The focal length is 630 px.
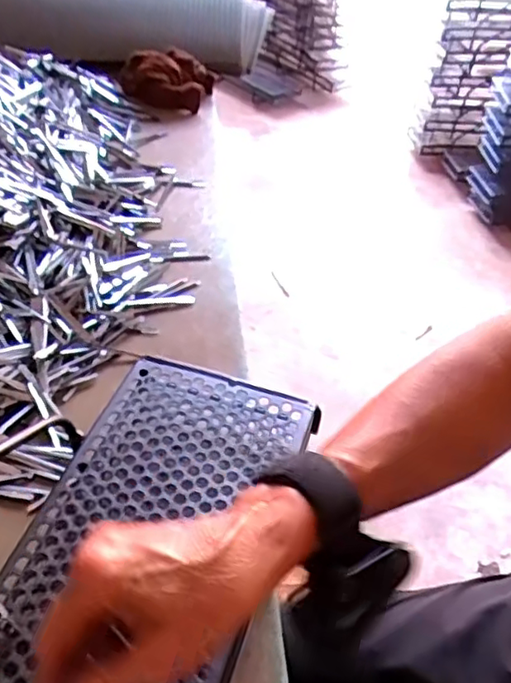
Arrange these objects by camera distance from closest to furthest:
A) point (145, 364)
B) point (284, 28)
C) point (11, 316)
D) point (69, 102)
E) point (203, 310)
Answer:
1. point (145, 364)
2. point (11, 316)
3. point (203, 310)
4. point (69, 102)
5. point (284, 28)

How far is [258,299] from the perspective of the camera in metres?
1.49

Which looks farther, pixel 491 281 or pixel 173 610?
pixel 491 281

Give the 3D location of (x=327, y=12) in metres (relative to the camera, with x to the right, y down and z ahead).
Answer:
(0.207, -0.952, 1.846)

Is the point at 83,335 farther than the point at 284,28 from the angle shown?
No

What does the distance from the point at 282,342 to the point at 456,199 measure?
28.14 inches

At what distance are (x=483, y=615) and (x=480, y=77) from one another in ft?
5.23

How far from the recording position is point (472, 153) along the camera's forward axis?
174.5 cm

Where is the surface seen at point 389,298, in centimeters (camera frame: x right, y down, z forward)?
(31.3, -10.1, 149.3)

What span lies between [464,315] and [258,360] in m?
0.53

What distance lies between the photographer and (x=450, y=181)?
1.75 meters

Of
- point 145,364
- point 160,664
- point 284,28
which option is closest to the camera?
point 160,664

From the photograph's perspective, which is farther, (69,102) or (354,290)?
(354,290)

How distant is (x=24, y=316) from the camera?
0.57 m

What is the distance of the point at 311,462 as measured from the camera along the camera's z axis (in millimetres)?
313

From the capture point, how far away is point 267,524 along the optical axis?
0.29m

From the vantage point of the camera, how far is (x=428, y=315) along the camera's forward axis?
4.838ft

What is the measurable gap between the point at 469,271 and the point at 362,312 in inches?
13.62

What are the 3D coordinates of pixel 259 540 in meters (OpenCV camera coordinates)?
(0.002, 0.089, 0.285)

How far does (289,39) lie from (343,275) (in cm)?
83.9

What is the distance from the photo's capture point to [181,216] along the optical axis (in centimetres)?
73.7

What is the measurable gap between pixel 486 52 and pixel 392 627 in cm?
160.8

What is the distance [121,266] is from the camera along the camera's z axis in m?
0.65
